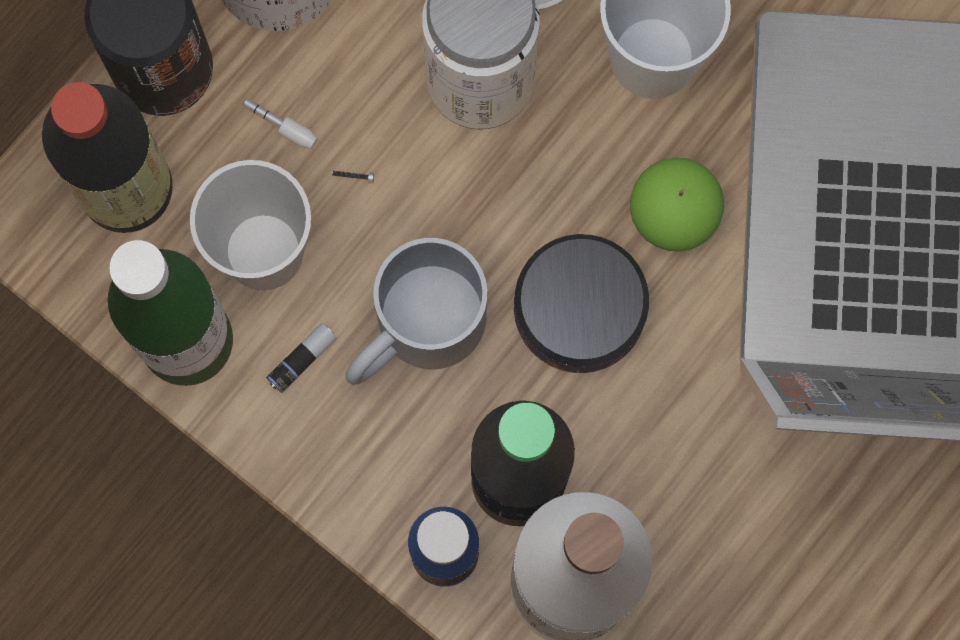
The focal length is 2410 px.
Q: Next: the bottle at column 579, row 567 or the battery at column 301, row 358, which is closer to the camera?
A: The bottle, I think.
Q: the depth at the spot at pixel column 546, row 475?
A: Roughly 4.5 feet from the viewpoint.
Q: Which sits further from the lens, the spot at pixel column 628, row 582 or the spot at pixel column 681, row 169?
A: The spot at pixel column 681, row 169, by depth.
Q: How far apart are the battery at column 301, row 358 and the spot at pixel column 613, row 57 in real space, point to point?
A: It comes to 0.9 feet.
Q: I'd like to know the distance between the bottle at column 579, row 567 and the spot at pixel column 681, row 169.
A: It's about 1.2 feet.
